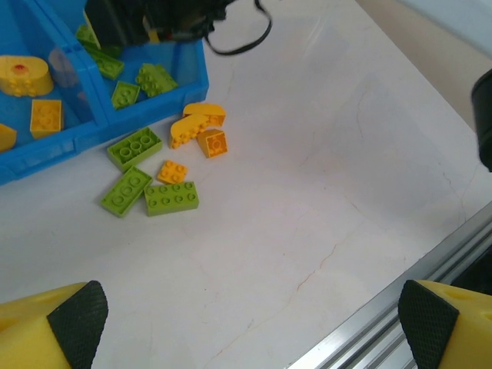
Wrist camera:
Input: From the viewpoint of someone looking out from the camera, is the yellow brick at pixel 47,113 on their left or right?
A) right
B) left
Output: B
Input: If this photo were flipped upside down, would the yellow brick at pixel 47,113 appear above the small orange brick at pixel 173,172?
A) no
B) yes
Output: A
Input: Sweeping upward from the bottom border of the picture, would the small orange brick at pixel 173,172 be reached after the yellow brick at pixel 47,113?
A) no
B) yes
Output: A
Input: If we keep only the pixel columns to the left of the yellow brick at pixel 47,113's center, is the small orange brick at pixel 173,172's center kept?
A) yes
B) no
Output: B
